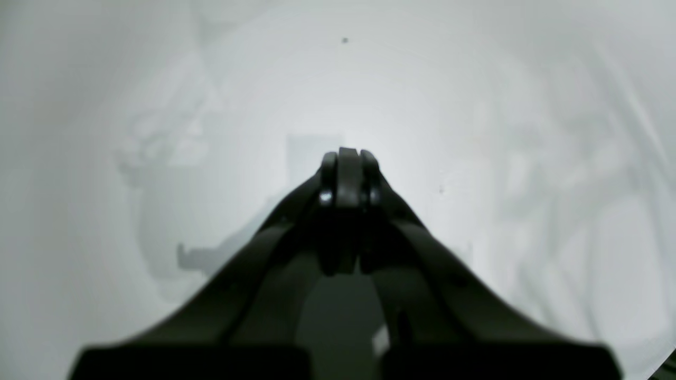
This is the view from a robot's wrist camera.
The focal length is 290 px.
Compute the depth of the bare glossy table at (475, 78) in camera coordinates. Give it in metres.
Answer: 0.177 metres.
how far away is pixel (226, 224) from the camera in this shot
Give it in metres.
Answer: 0.186 metres.
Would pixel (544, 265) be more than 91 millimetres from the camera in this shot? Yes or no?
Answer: Yes.
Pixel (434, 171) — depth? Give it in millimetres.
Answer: 174 millimetres.
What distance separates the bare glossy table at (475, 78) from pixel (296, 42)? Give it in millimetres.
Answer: 116 millimetres.
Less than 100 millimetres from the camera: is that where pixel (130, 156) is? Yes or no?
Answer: No.
